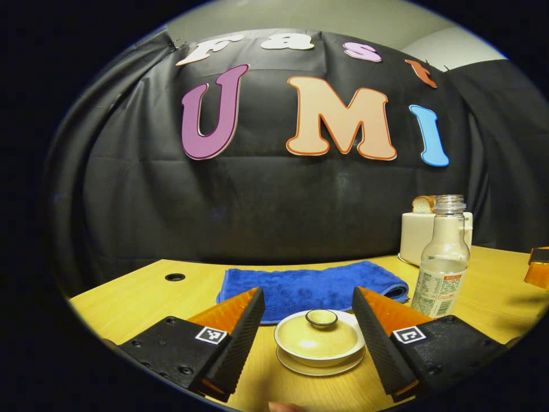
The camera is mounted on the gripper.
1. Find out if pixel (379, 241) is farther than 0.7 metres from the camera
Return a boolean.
false
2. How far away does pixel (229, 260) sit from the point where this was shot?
51 centimetres
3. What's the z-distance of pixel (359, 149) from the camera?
46 centimetres
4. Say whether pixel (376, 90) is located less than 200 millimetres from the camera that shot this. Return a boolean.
false
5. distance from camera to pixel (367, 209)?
47 centimetres
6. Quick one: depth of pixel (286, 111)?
47 centimetres
